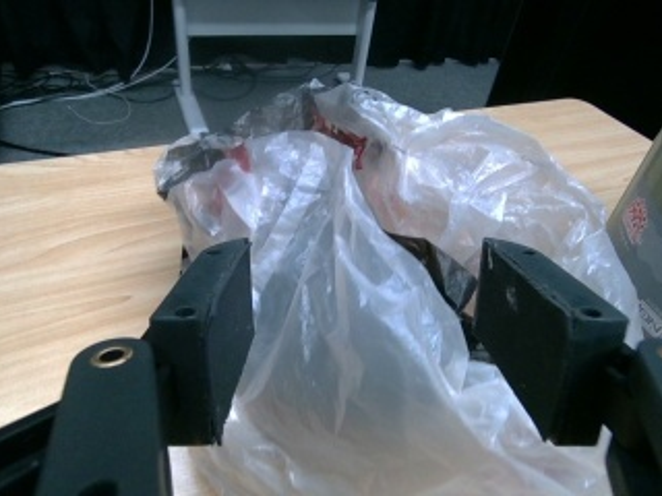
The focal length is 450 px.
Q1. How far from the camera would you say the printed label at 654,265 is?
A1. I'd estimate 22.7 cm.

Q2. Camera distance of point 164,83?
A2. Depth: 181.3 cm.

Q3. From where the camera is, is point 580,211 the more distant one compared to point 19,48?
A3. No.

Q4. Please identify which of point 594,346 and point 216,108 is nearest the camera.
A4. That's point 594,346.

